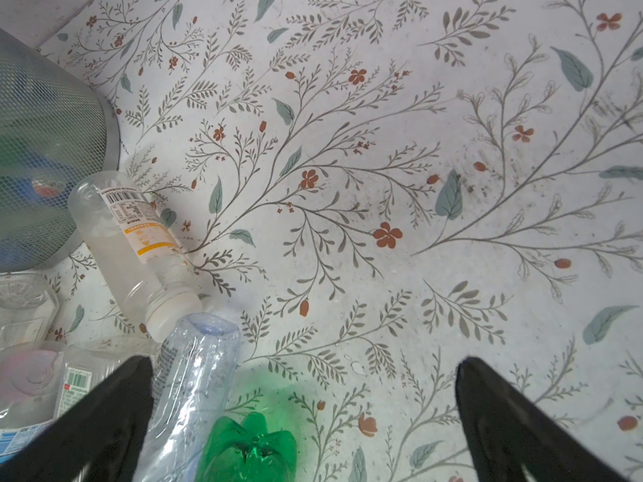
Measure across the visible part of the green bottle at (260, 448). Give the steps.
Physical size ≈ 5.7 cm
Edges: (204, 448), (296, 448)
Size in pixels = 296 - 204 = 92 px
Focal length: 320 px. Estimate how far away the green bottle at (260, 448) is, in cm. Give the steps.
Depth = focal length × physical size / size in pixels = 320 × 5.7 / 92 = 19.8 cm
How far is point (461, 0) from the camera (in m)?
0.247
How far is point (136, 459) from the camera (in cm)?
8.8
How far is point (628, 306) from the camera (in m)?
0.173
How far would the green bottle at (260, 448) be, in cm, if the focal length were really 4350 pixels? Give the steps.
Depth = focal length × physical size / size in pixels = 4350 × 5.7 / 92 = 269.5 cm
